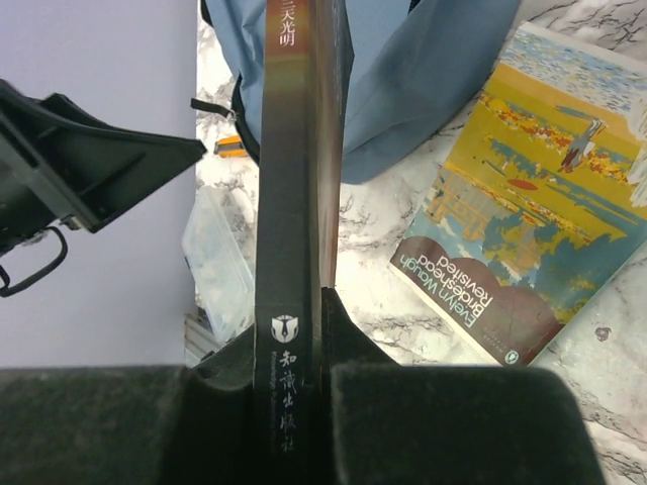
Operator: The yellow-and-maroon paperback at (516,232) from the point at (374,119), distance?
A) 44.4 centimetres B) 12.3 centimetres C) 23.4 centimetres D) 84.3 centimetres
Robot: B) 12.3 centimetres
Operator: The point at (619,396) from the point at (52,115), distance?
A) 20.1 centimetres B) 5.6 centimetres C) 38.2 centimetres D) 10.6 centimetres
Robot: C) 38.2 centimetres
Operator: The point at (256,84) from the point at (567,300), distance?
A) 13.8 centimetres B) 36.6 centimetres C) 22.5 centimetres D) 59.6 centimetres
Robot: B) 36.6 centimetres
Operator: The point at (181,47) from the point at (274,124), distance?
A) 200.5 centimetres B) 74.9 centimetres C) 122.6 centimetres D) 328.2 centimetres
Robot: B) 74.9 centimetres
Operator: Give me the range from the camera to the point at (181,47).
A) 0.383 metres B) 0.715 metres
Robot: B) 0.715 metres
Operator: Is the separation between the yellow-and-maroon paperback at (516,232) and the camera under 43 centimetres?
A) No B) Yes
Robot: B) Yes
